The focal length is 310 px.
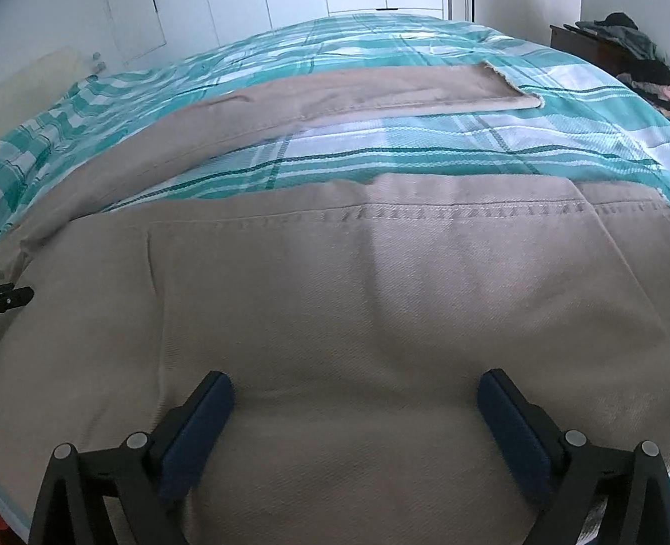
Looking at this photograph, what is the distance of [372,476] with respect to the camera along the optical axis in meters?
0.081

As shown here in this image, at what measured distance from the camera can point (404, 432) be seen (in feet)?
0.294

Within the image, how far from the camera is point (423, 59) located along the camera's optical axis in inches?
12.84

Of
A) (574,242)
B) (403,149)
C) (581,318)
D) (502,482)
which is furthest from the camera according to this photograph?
(403,149)

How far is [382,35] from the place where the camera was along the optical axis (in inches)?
18.94

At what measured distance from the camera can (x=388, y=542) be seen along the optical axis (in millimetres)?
65

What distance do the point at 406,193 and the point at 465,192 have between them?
32mm

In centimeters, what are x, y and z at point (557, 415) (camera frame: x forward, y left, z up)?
(7.9, -7.8, -5.0)

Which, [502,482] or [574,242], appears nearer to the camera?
[502,482]

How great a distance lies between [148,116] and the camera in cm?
39.9

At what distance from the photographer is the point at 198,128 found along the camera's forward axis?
26.5 centimetres

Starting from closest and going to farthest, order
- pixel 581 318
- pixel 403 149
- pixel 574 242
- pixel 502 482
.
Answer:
pixel 502 482 → pixel 581 318 → pixel 574 242 → pixel 403 149

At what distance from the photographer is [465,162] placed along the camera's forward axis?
0.183 m

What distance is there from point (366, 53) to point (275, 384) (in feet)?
1.498

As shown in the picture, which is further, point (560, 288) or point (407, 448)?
point (560, 288)

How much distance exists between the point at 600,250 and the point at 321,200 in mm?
151

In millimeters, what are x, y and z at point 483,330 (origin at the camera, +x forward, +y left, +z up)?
(106, -56, -22)

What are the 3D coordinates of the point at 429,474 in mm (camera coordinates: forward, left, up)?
(78, -29, -63)

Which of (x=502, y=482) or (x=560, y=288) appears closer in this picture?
(x=502, y=482)

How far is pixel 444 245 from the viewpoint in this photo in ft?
0.437

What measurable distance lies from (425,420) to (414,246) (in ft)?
0.246

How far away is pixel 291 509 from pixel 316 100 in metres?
0.295

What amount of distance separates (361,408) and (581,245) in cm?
13.2
